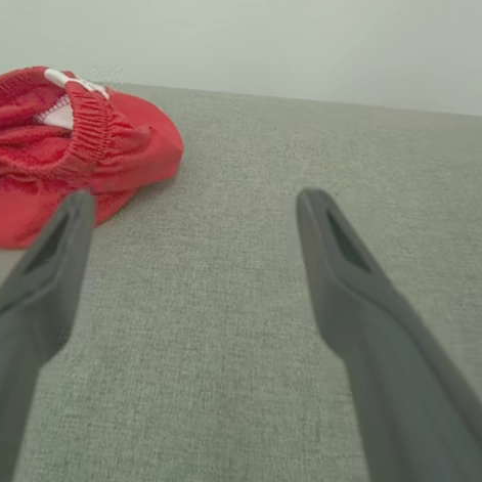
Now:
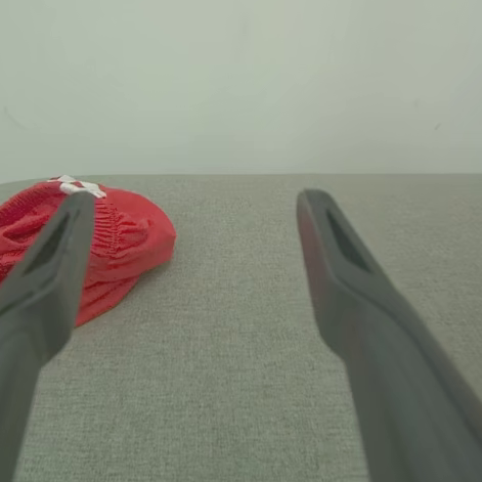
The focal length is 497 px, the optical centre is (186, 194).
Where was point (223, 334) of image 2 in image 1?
[225, 267]
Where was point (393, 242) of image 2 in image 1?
[441, 184]
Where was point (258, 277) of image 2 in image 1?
[275, 208]
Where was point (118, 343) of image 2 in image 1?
[101, 264]
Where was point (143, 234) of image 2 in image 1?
[141, 141]
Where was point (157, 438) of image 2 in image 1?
[128, 379]
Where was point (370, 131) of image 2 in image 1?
[426, 63]
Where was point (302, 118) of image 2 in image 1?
[349, 40]
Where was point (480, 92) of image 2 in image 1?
out of view
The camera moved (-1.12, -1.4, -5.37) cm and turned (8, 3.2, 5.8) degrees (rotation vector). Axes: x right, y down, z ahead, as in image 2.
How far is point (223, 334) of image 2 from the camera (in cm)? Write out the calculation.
Match in image 1: (225, 267)
Lens distortion: small
Corrected for the turn = (225, 267) rotated by (-8, -3.2, -5.8) degrees = (209, 336)
Disparity in x = 209 - 223 = -14 px
Pixels from centre = 209 - 186 = 23 px
Depth = (focal length * move right - pixels from centre * move ahead) / disparity = (497 * (-1.12) - 23 * (-5.37)) / (-14) = (-556.64 - (-123.51)) / (-14) = -433.13 / (-14) = 30.9 cm
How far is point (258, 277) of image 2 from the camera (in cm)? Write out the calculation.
Match in image 1: (275, 208)
Lens distortion: small
Corrected for the turn = (275, 208) rotated by (-8, -3.2, -5.8) degrees = (252, 270)
Disparity in y = 270 - 277 = -7 px, too small to triangulate
Estimated depth ~ 35.1 cm
